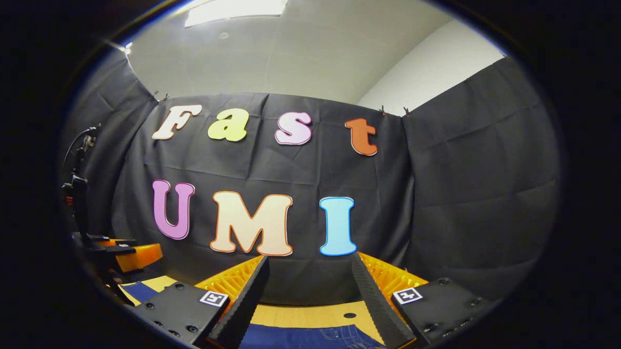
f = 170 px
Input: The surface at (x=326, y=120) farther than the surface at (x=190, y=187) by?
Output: ~26.4 centimeters
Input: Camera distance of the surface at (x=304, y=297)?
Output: ~54.1 centimeters
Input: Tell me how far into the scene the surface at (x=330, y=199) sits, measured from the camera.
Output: ~68.4 centimeters
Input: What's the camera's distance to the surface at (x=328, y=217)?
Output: ~66.0 centimeters
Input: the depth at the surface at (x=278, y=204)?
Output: ~63.8 centimeters
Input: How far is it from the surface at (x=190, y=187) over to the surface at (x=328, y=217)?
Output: ~60.0 centimeters
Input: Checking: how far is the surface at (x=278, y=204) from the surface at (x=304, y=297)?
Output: ~50.2 centimeters
